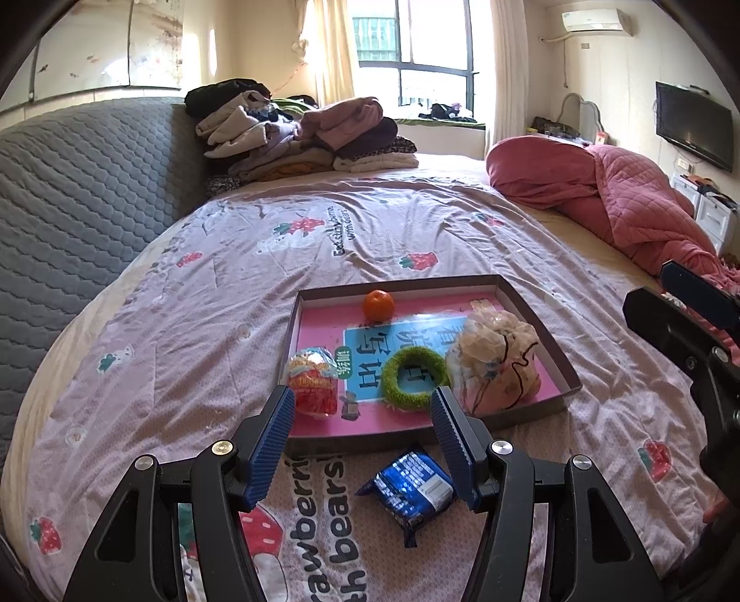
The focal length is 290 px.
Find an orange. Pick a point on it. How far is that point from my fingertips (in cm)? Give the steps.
Where the fingertips would meet: at (365, 392), depth ≈ 13.1 cm
Orange: at (379, 306), depth ≈ 35.9 cm
Ahead = object depth - fingertip depth = 35.9 - 13.1 = 22.8 cm
Right of the fingertips ≈ 1.7 cm
Down from the fingertips ≈ -4.9 cm
Total distance = sqrt(ahead^2 + right^2 + down^2) = sqrt(22.8^2 + 1.7^2 + (-4.9)^2) = 23.4 cm
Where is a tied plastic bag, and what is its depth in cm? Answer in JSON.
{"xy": [491, 371], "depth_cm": 23.2}
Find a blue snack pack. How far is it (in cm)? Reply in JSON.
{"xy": [415, 490], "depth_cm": 17.8}
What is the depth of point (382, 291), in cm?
37.2
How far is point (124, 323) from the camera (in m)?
0.37
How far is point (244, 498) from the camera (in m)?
0.06
